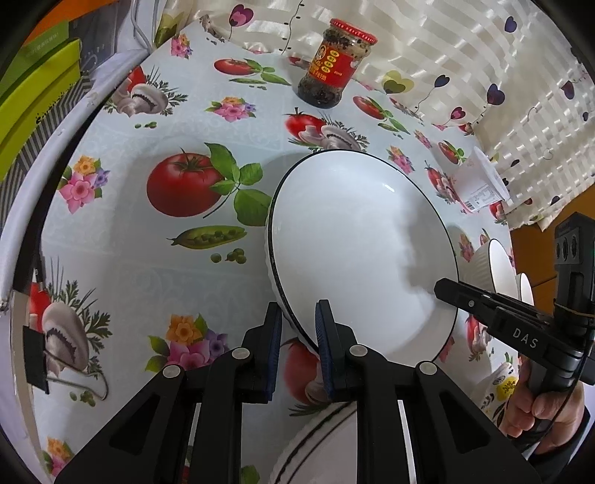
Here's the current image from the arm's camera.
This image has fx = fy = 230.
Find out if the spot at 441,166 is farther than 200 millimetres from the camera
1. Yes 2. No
1
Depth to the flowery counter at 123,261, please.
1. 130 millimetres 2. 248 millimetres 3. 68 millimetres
1
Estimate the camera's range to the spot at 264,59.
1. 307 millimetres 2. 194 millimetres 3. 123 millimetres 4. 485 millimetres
1
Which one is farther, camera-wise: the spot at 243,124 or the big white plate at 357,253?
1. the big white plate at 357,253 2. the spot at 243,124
2
